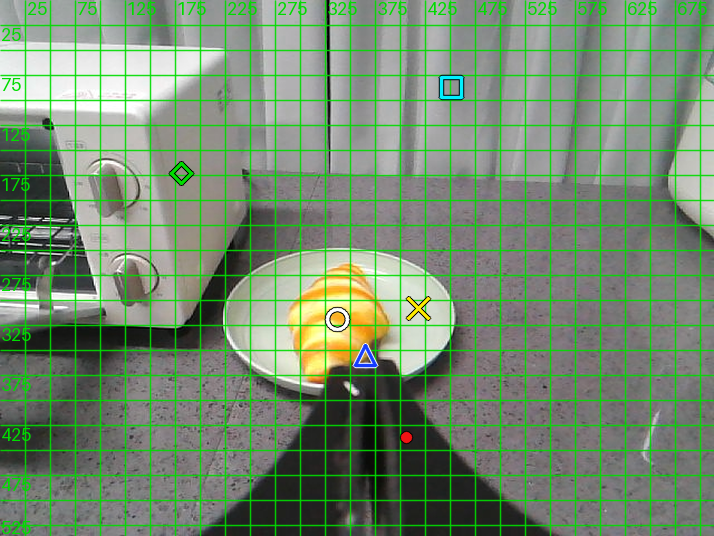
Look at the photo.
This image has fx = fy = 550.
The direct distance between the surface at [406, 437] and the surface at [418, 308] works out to 42.0 cm.
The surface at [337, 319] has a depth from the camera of 42.8 cm.
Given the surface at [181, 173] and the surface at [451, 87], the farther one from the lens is the surface at [451, 87].
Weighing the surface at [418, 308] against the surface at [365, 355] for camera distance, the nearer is the surface at [365, 355].
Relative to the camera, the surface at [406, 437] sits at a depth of 8.3 cm.
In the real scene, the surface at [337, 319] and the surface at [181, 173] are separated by 16.2 cm, point to point.
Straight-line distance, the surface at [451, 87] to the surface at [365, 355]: 43.8 cm.
